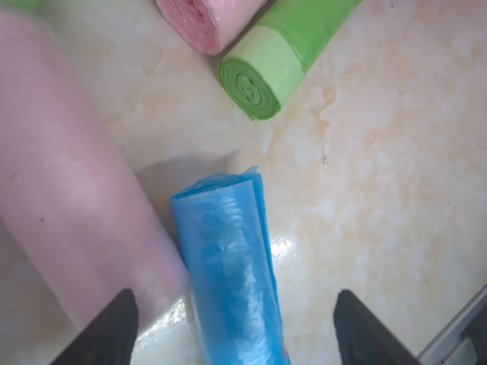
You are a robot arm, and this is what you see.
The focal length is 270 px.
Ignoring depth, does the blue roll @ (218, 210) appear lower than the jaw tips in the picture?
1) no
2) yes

1

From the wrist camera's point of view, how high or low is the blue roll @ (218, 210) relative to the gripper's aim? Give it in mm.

12mm up

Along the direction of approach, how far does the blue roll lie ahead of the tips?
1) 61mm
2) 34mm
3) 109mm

2

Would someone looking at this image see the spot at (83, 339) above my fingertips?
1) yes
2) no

2

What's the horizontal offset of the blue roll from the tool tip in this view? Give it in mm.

8mm to the left

